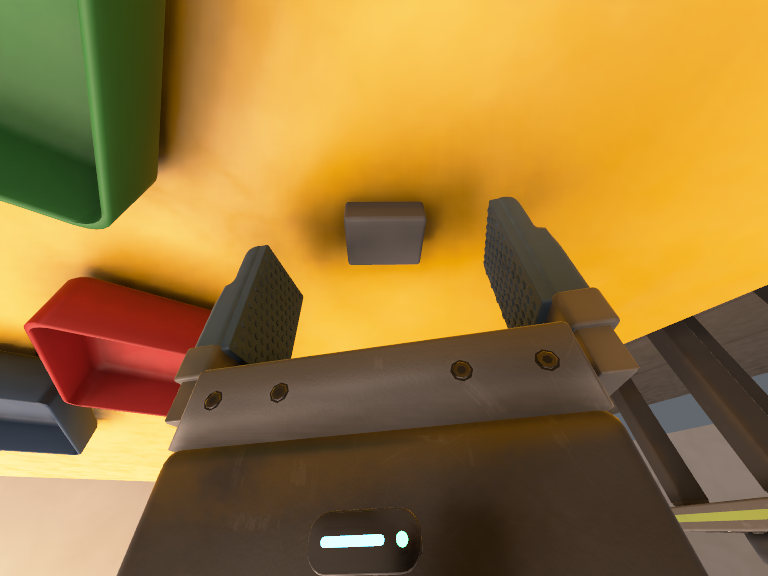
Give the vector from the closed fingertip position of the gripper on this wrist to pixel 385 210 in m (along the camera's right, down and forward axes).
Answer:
(0.002, -0.020, -0.002)

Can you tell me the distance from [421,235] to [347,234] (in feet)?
0.12

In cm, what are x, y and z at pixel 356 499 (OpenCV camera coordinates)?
(-0.5, 3.8, 4.9)

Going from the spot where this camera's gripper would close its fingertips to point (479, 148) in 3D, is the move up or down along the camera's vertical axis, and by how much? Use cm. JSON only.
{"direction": "up", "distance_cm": 4.4}

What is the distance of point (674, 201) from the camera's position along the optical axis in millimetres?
140

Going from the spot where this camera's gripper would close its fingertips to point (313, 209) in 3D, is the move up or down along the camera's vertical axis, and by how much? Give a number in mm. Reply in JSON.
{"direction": "up", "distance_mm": 23}

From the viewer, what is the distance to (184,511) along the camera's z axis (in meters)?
0.05

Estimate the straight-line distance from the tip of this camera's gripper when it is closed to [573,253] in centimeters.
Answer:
11.8

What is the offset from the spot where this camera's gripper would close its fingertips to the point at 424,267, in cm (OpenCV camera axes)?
(2.6, 0.3, 3.9)

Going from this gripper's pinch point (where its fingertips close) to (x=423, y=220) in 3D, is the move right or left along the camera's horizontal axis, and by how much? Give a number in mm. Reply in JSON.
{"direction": "right", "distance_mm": 19}

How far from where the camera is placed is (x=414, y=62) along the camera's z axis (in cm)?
9.5

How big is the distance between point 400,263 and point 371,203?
0.111 ft

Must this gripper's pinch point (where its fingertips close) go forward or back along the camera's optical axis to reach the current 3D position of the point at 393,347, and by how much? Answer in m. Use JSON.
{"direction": "back", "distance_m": 0.062}

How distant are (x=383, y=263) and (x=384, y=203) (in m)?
0.03

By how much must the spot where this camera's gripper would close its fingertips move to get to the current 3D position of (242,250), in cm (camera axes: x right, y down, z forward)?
(-7.8, -0.6, 2.4)

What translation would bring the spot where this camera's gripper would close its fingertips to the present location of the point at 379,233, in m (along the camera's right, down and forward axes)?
(-0.001, -0.010, 0.000)

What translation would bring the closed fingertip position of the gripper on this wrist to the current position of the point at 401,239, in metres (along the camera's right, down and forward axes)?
(0.009, -0.008, 0.003)

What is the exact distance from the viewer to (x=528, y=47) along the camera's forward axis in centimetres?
9.3

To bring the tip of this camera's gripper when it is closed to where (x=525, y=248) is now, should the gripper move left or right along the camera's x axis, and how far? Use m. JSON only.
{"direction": "right", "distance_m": 0.047}

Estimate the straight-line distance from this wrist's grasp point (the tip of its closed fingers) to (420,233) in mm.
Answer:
21
